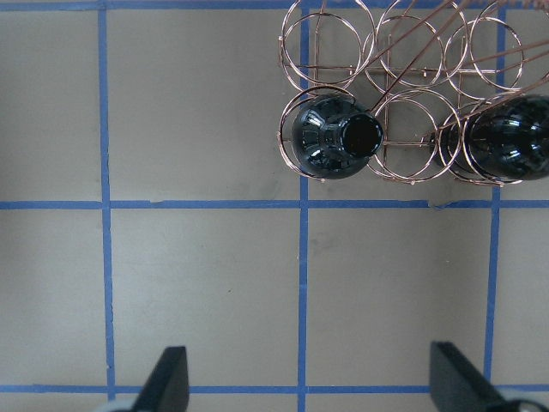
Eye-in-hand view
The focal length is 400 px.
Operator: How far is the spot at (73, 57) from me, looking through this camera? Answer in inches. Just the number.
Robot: 18.8
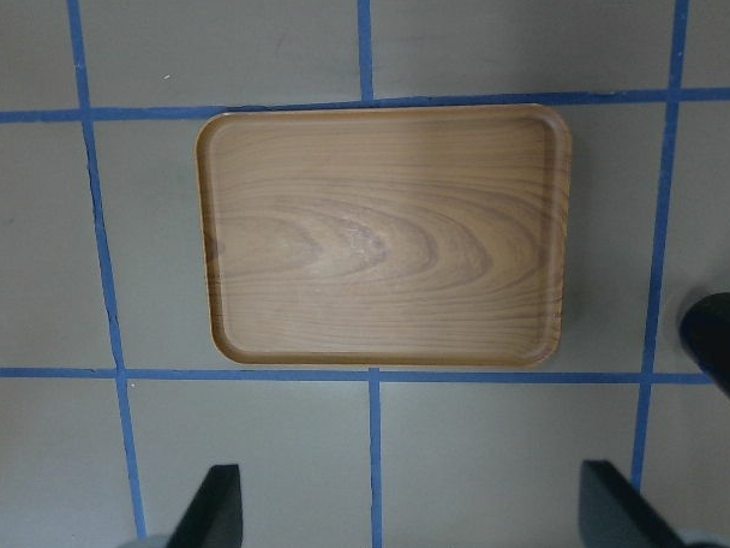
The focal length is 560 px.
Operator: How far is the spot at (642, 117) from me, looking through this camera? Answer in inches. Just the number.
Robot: 17.6
